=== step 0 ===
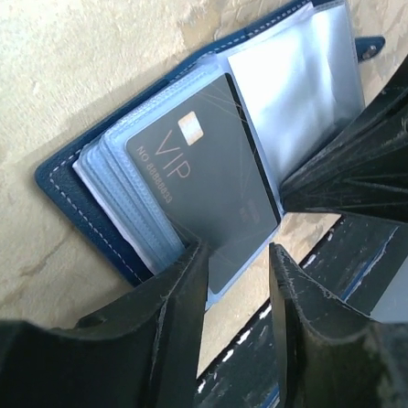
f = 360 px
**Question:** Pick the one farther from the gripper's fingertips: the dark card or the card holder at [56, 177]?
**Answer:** the card holder

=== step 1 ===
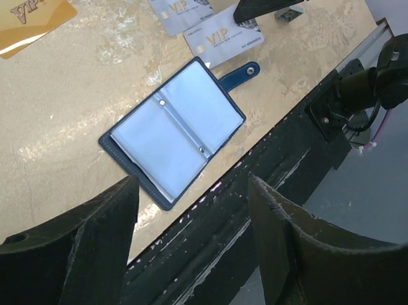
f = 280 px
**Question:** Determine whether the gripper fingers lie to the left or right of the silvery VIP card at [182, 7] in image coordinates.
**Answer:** right

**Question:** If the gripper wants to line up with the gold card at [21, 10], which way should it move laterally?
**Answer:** left

